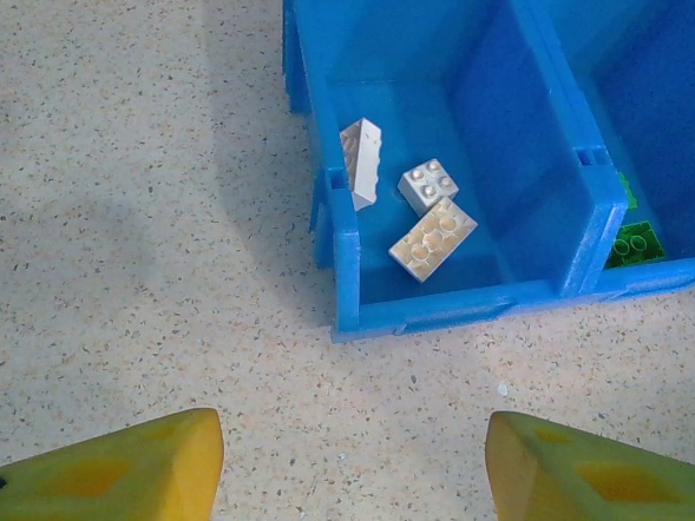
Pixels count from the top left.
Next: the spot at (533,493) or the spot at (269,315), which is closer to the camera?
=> spot at (533,493)
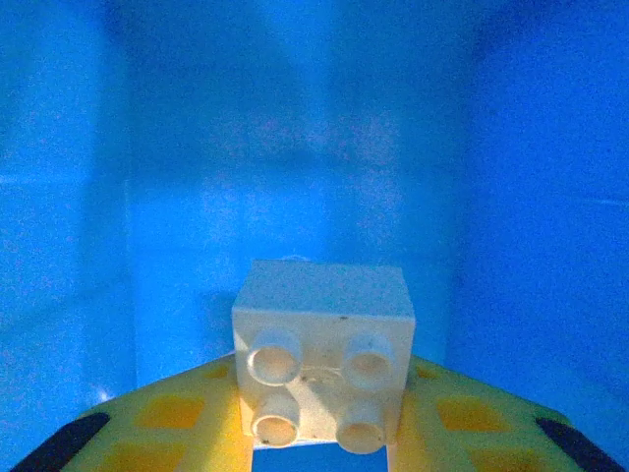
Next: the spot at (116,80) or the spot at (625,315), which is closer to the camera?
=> spot at (625,315)
